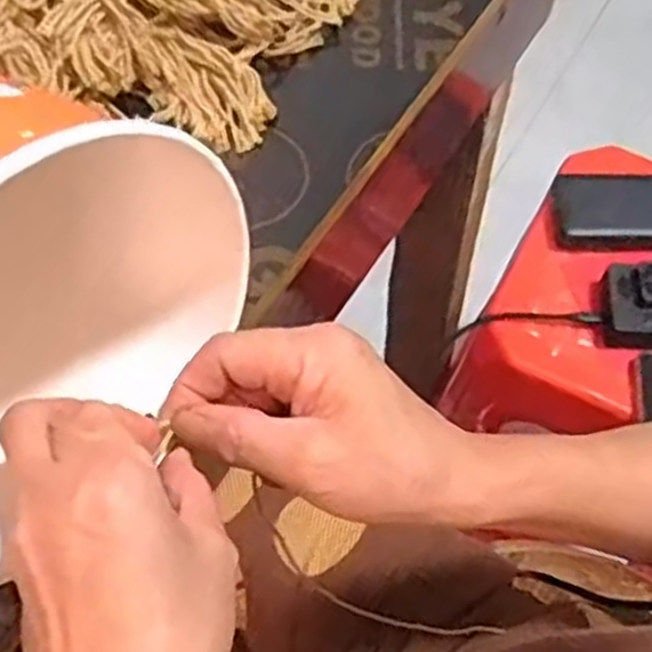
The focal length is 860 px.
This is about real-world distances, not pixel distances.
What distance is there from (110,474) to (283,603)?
0.317 meters

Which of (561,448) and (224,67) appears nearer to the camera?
(561,448)

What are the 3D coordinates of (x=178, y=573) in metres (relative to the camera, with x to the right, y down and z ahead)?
(-0.045, 0.077, 0.267)

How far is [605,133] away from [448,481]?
1646 mm

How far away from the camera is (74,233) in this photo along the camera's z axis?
0.384 m

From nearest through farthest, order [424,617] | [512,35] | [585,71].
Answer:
[424,617] < [512,35] < [585,71]

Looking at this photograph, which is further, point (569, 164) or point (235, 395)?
point (569, 164)

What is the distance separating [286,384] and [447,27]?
24.4 cm

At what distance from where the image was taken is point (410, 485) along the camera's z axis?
32.4cm

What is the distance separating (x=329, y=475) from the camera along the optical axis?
317mm

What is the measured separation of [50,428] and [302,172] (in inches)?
7.31

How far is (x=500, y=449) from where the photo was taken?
0.341 metres

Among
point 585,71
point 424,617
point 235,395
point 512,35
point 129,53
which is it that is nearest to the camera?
point 235,395

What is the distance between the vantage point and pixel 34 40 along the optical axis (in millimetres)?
423

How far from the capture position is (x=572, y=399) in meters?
0.750

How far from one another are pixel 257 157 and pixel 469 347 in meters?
0.413

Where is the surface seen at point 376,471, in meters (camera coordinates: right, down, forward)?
(0.019, 0.055, 0.320)

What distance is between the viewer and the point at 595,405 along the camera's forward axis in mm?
743

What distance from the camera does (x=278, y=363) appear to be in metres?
0.326

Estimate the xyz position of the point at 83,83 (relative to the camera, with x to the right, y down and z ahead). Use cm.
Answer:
(-11.3, -11.4, 42.5)

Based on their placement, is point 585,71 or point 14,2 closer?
point 14,2

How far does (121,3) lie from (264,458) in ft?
0.770

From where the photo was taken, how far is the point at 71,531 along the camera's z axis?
26.2cm
